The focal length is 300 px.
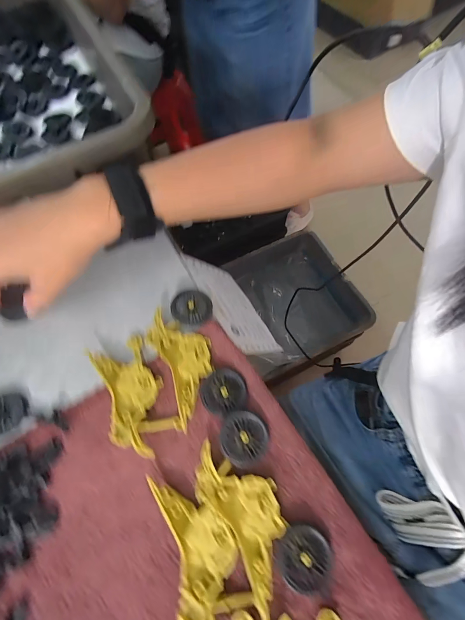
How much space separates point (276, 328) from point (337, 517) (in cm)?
75.1

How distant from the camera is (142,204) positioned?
237mm

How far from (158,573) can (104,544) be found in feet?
0.14

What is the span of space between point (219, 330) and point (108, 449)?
13.3 cm

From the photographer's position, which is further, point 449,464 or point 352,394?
point 352,394

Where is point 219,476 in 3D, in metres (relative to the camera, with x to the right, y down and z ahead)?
(-0.010, 0.123, 0.219)

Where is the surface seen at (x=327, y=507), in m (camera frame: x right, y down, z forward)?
(0.070, 0.145, 0.218)

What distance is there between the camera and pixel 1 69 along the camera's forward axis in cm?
46.5

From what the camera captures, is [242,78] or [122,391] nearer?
[122,391]

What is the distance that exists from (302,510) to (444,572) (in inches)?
7.95

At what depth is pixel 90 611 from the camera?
0.20 meters

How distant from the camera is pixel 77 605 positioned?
0.20 meters

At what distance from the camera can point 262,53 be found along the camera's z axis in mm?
687

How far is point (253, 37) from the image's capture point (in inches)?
25.86

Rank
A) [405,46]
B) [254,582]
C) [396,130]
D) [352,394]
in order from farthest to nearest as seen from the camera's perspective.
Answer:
[405,46], [352,394], [396,130], [254,582]

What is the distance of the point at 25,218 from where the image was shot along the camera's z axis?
0.23 metres

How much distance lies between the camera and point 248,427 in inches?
9.17

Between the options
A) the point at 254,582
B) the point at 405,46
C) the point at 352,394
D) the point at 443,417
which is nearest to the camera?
the point at 254,582

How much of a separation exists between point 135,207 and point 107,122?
0.760 ft

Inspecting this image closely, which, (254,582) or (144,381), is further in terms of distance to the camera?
(144,381)

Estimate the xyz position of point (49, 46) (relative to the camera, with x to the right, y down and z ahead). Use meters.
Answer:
(-0.294, -0.423, 0.478)

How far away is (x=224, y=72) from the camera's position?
29.75 inches

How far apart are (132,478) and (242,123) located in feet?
3.08
